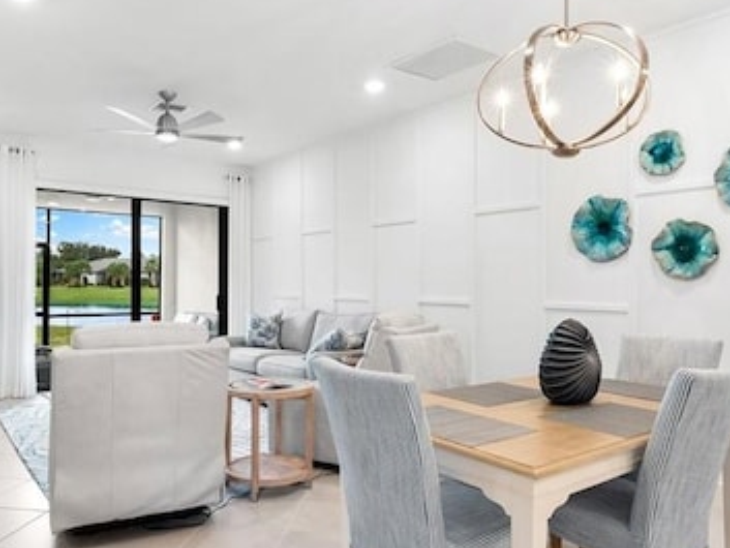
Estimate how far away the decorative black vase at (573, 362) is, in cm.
220.9
